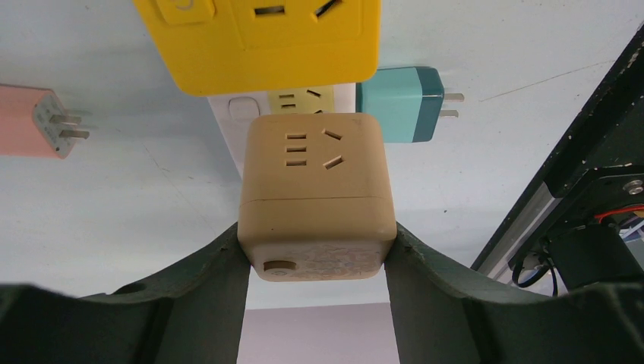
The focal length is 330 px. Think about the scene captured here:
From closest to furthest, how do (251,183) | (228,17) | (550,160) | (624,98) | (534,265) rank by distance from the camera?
(228,17) < (251,183) < (624,98) < (550,160) < (534,265)

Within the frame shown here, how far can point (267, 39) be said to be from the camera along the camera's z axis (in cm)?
8.3

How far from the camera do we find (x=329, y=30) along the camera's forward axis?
8.2cm

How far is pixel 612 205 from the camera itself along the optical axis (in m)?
0.318

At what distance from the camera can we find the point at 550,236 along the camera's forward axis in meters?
0.344

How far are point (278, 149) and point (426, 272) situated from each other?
70mm

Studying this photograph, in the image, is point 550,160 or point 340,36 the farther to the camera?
point 550,160

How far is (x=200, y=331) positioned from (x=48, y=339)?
0.128 ft

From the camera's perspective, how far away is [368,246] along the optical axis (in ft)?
0.377

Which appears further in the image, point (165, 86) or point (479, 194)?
point (479, 194)

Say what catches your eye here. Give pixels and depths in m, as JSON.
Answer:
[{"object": "teal charger", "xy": [399, 104], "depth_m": 0.182}, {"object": "yellow cube", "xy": [258, 42], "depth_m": 0.084}, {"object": "white power strip", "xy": [236, 130], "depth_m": 0.187}, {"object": "tan cube adapter", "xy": [315, 189], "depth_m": 0.116}]

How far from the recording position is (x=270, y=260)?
123 mm

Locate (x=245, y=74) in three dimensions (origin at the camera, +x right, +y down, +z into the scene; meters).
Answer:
(-0.022, -0.030, 0.092)

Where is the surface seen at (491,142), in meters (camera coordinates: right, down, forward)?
(0.127, -0.030, 0.246)

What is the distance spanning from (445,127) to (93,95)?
0.232m

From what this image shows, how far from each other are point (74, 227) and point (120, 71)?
0.216 meters

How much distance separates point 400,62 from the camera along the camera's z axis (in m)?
0.190

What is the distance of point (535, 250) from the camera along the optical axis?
391 mm
